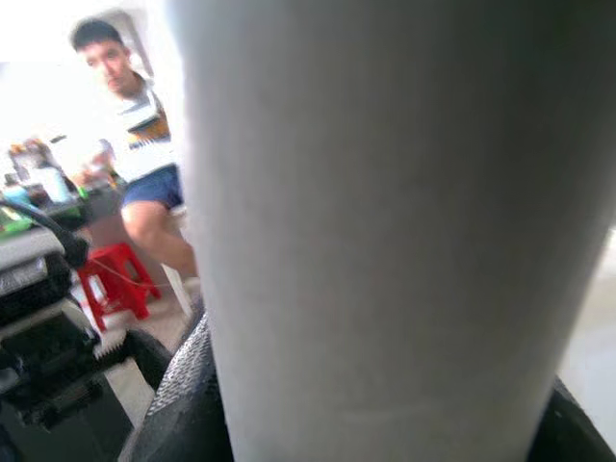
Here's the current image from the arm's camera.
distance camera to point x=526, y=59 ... 0.040 m.
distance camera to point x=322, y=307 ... 0.050 m.
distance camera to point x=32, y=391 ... 0.203 m.
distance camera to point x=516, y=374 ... 0.056 m.
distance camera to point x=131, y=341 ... 0.227 m.
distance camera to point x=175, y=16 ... 0.046 m.
